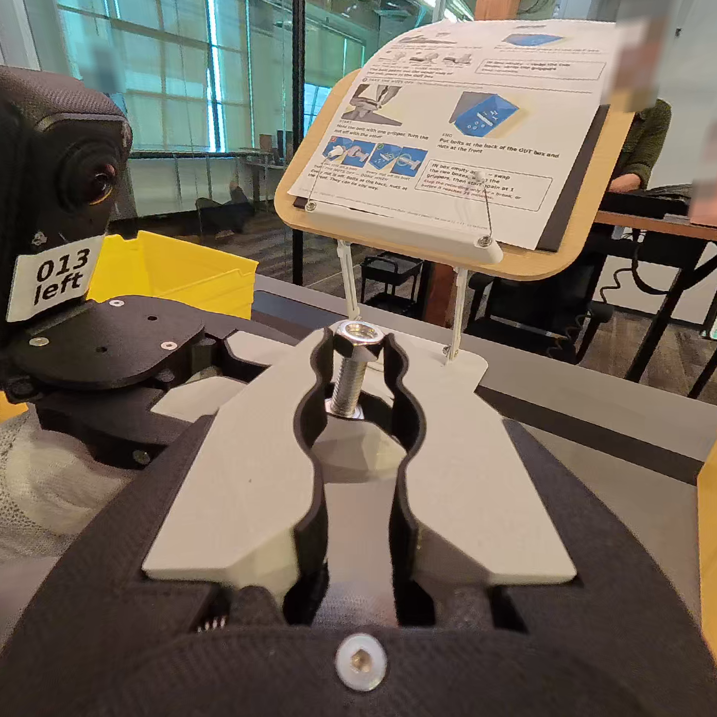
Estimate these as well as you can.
**Question:** closer one? pixel (400, 4) / the nut located at (345, 412)
**Answer:** the nut located at (345, 412)

**Question:** closer one? the bolt located at (349, 377) / pixel (285, 576)
**Answer:** pixel (285, 576)

**Question:** closer one? pixel (626, 404) / pixel (77, 391)
**Answer:** pixel (77, 391)

